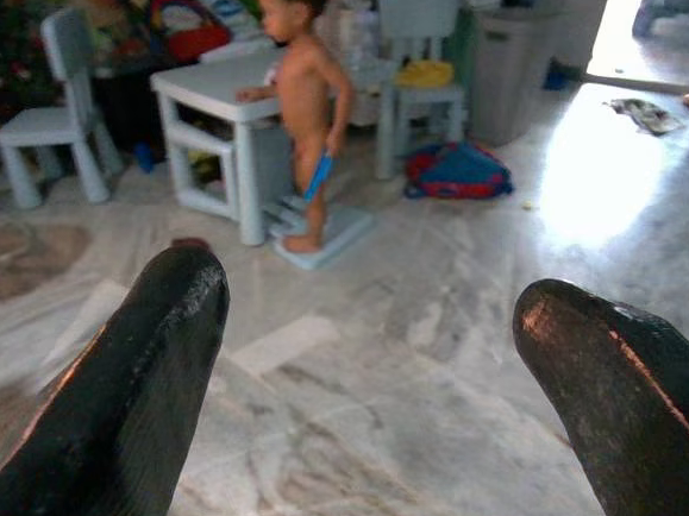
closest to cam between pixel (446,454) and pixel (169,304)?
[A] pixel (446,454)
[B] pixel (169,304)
[B]

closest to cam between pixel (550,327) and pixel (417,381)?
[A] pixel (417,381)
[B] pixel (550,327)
[B]

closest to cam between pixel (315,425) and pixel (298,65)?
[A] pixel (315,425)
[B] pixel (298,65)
[A]

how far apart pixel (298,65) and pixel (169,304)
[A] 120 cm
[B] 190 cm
[A]

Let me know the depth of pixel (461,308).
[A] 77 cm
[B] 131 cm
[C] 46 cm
[B]

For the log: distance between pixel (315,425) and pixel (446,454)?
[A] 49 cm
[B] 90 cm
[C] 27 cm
[C]

